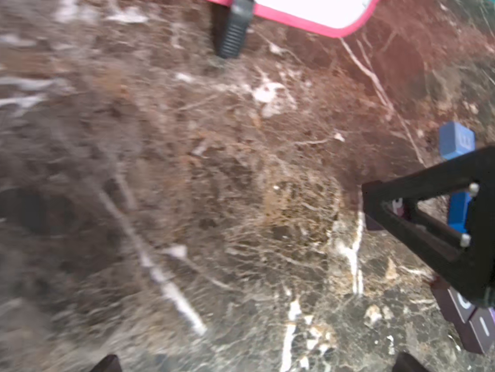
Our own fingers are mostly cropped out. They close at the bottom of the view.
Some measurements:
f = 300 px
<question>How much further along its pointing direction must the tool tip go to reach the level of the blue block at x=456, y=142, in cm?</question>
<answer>20.2</answer>
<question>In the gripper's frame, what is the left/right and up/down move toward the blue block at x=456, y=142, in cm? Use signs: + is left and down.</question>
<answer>[-18.3, -1.0]</answer>
